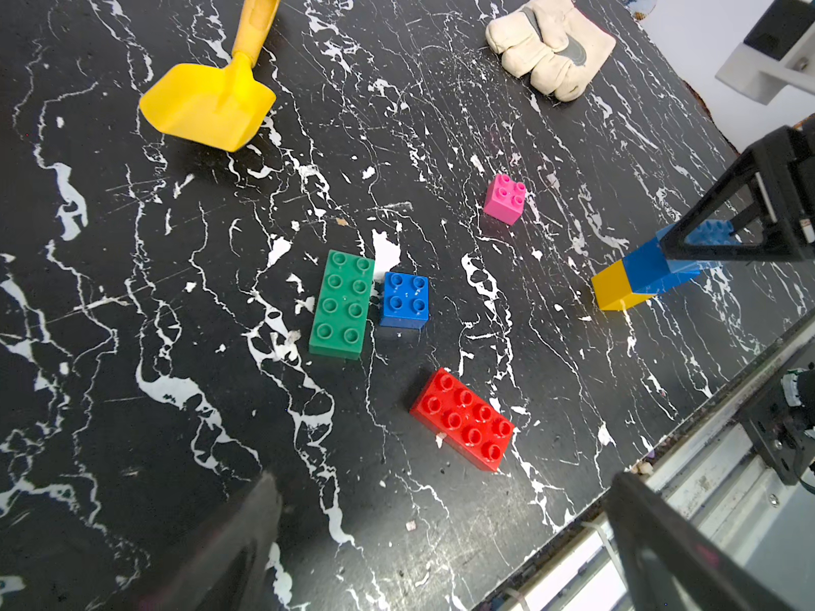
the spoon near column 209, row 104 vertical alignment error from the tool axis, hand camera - up by 3.7 inches
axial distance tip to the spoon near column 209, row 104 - 8.7 inches
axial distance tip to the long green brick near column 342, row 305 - 5.2 inches
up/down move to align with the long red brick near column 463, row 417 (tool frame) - down by 2.9 inches
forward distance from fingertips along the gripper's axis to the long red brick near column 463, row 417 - 4.0 inches
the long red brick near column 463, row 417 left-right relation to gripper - right
